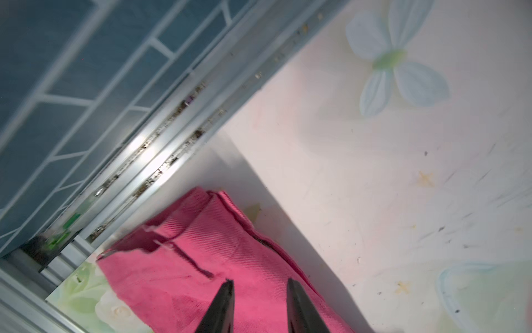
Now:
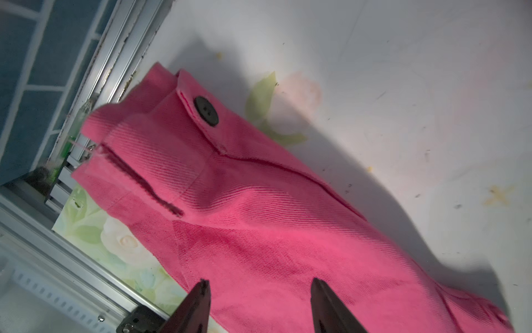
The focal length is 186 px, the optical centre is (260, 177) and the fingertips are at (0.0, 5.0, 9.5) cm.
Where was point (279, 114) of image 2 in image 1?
[262, 227]
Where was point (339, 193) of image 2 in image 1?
[305, 274]
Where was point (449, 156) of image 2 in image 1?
[371, 261]
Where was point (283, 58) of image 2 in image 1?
[266, 195]
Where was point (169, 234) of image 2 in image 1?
[167, 309]
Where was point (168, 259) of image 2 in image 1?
[163, 328]
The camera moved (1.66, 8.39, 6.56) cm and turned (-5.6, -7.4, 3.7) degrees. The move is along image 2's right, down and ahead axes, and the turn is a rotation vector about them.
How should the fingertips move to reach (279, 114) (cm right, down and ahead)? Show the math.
Same point in image 1: (262, 227)
Lens distortion: small, but non-square pixels can throw off triangulation
Depth ~ 16.0 cm
Right of the camera ~ 1.7 cm
Down from the camera ~ -5.0 cm
Offset = (right, down, depth) - fingertips = (1.7, -5.0, 16.0) - (0.0, 5.0, 9.5) = (1.7, -10.0, 6.5) cm
Between the fingers? no
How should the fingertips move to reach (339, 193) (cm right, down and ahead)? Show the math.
Same point in image 1: (305, 274)
Lens distortion: small, but non-square pixels can throw off triangulation
Depth ~ 17.8 cm
Right of the camera = (x - centre x) * depth / focal length = (339 - 260) * 17.8 / 186 = 7.6 cm
Down from the camera = (y - centre y) * depth / focal length = (193 - 177) * 17.8 / 186 = 1.5 cm
Offset = (right, down, depth) - fingertips = (7.6, 1.5, 17.8) - (0.0, 5.0, 9.5) = (7.6, -3.5, 8.3) cm
Between the fingers? no
